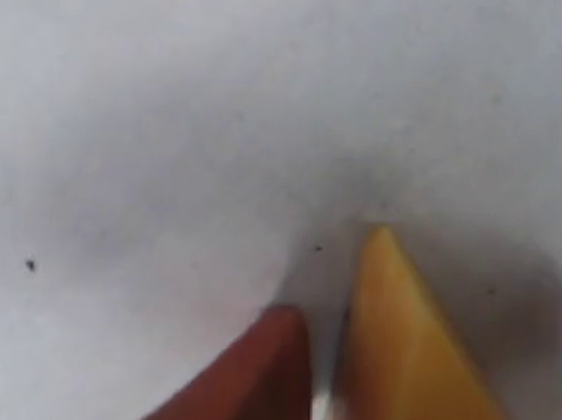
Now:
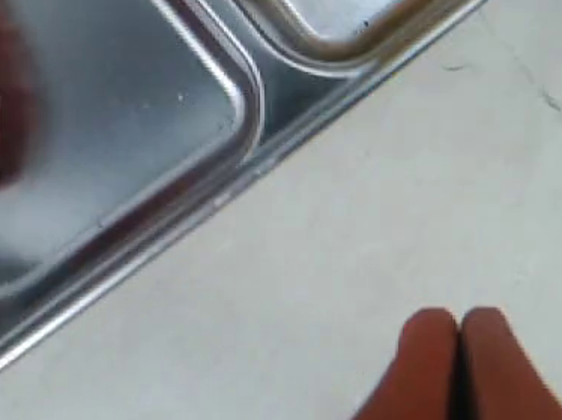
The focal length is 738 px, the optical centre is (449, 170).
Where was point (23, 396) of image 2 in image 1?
out of view
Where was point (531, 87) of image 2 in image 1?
out of view
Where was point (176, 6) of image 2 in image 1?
out of view
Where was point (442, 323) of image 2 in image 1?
on the gripper
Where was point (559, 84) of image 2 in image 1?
out of view
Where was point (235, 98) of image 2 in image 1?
out of view
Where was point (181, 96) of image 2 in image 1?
out of view
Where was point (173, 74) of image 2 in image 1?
out of view
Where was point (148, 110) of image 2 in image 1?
out of view
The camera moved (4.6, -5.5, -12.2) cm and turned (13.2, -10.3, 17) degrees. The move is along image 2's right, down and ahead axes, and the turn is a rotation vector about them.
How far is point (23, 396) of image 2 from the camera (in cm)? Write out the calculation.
Same point in image 1: out of view, so can't triangulate
Estimated depth ≈ 21.4 cm
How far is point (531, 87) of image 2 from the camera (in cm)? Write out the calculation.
Same point in image 1: out of view, so can't triangulate
Estimated depth ≈ 23.5 cm
